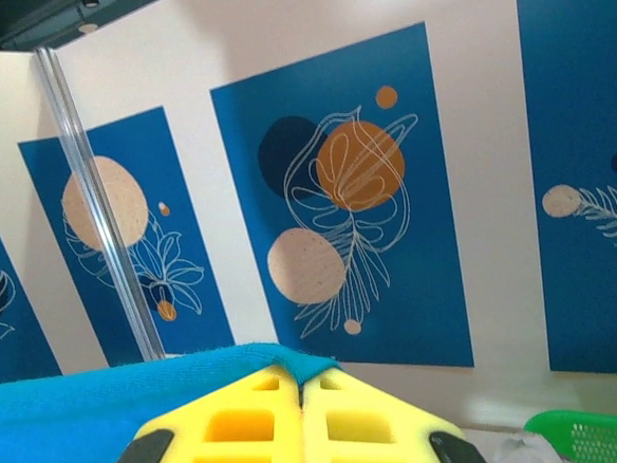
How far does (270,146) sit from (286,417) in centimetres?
76.2

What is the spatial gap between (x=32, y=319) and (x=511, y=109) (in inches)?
38.83

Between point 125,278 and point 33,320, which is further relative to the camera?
point 125,278

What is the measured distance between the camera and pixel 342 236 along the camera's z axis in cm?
80.3

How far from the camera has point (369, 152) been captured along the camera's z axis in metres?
0.733

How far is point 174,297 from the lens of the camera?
103.6 centimetres

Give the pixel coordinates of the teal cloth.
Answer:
(118, 389)

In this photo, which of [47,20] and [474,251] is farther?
[47,20]

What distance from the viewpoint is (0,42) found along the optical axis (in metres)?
0.946

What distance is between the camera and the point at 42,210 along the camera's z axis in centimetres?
89.7

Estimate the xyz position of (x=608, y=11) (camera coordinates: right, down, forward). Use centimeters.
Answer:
(39.1, -28.8, 55.3)

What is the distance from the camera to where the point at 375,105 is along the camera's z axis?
0.702 metres

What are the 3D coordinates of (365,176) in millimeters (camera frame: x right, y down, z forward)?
(101, -99, 748)

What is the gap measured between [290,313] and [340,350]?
0.135 meters

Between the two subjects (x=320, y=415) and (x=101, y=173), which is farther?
(x=101, y=173)

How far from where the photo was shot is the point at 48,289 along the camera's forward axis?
35.02 inches

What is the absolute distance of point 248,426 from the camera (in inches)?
2.80

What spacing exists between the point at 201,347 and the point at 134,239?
322 millimetres
